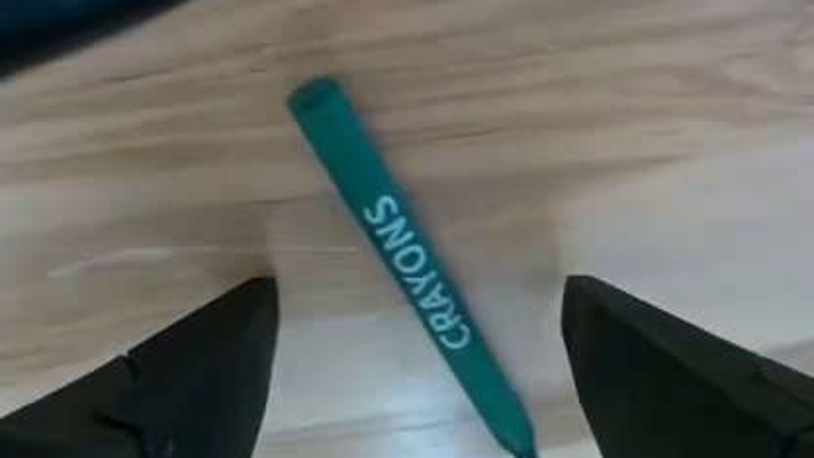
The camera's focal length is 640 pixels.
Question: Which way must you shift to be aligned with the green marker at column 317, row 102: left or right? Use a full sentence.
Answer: Relative to the end effector, the green marker at column 317, row 102 falls on the left.

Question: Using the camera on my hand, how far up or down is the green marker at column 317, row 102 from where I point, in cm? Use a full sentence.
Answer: The up/down offset of the green marker at column 317, row 102 from the tool axis, in the gripper's frame, is 3.7 cm up.

